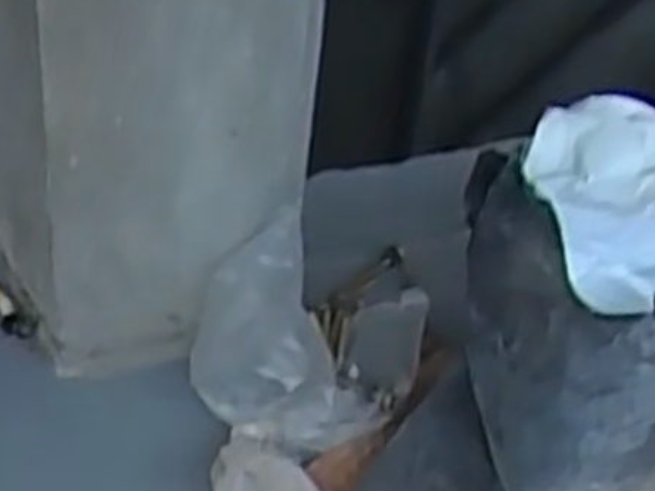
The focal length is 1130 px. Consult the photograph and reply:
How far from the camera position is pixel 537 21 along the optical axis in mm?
1451

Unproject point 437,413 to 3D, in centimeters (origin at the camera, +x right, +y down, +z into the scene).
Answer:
(4.8, 7.4, 50.7)

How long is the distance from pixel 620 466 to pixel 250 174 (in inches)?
8.55

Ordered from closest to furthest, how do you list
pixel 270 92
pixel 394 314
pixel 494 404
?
pixel 494 404 < pixel 270 92 < pixel 394 314

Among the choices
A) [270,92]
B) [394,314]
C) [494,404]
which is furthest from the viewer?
[394,314]

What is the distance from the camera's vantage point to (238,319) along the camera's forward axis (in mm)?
537

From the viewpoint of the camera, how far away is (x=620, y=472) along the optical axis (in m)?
0.423

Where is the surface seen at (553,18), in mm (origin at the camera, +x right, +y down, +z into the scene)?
(274, -279, 1443)

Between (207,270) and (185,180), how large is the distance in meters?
0.063

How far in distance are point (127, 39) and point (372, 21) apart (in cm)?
118.4

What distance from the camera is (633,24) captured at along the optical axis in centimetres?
129.4

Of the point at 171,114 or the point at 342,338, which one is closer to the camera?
the point at 171,114

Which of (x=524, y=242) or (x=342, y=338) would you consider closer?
(x=524, y=242)

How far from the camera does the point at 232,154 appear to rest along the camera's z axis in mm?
528

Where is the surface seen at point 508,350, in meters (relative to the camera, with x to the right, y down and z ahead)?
(0.070, 0.041, 0.455)

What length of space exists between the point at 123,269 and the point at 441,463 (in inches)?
7.35

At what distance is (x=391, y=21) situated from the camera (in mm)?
1593

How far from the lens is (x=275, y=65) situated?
50.4 cm

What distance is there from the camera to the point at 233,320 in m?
0.537

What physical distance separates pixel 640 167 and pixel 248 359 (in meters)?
0.193

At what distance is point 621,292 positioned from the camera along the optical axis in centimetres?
48.5

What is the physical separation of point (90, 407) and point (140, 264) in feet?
0.259

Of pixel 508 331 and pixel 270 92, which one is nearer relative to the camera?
pixel 508 331
